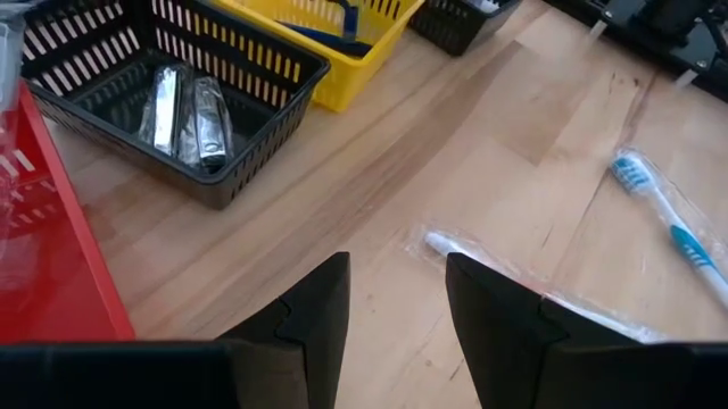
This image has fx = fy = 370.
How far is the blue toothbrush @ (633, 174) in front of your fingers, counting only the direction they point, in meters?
0.183 m ahead.

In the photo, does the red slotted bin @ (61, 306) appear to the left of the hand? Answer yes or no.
Yes.

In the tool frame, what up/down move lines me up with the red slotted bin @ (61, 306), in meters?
The gripper should go 0.046 m down.

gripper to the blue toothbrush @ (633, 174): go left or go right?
Right, that's it.

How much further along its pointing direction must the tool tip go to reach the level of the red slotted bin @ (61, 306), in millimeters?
47 mm or so.

